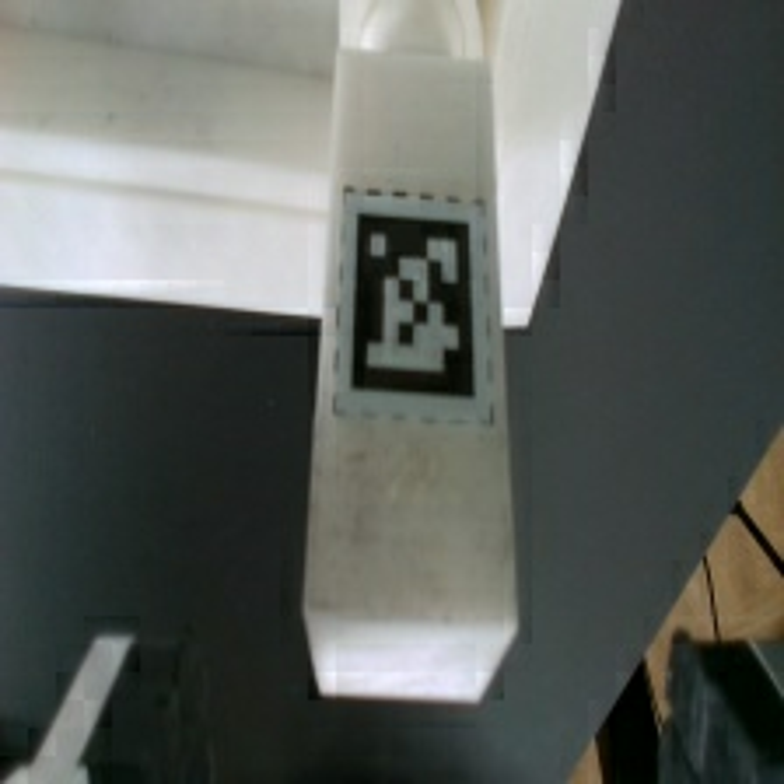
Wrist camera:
I'd like to know the width of the short white block leg @ column 411, row 572. In inches, please. approx. 1.1 inches
